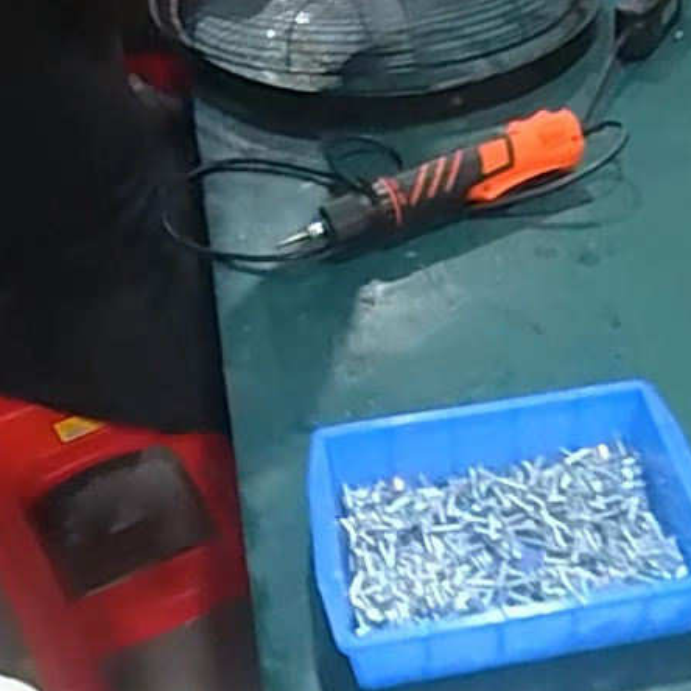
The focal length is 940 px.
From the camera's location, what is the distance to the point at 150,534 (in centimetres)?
148.0

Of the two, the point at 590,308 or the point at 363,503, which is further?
the point at 590,308

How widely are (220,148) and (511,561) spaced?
48.6 centimetres

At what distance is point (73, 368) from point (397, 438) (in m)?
0.521

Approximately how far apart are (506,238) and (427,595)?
326 millimetres

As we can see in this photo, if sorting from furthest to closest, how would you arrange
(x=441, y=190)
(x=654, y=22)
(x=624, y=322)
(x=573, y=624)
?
(x=654, y=22) → (x=441, y=190) → (x=624, y=322) → (x=573, y=624)

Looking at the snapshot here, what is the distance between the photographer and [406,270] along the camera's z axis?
694mm

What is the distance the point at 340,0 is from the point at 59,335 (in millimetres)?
421

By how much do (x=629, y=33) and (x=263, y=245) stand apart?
0.420 metres

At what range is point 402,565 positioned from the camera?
49.4 cm

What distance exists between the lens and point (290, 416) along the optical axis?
59.7cm

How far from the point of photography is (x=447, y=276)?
69.2 centimetres

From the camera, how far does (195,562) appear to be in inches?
48.03

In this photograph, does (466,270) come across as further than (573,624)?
Yes

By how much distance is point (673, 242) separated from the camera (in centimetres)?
69.5

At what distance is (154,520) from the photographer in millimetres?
1482

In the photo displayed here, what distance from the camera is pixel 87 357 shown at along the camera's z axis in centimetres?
94.1

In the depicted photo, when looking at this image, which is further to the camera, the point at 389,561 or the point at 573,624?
the point at 389,561

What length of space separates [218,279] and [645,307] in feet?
1.018

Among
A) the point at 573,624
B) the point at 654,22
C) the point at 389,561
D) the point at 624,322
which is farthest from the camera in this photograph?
the point at 654,22

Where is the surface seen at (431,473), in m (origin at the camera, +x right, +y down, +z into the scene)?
(0.050, 0.074, 0.530)

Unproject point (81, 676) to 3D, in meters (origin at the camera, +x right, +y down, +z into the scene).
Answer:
(-0.330, 0.417, 1.198)

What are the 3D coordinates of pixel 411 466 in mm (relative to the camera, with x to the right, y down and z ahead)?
(38, 68, 526)
